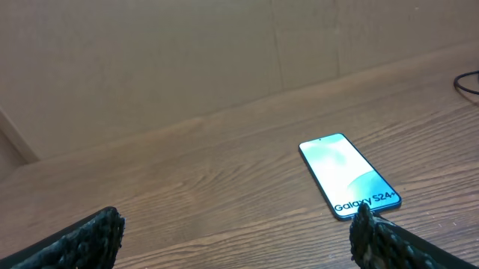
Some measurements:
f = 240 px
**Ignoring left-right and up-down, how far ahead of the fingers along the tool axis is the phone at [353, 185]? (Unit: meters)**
approx. 0.173 meters

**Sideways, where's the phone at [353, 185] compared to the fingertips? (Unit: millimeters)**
right by 141 millimeters

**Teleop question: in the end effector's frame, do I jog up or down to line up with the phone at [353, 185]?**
down

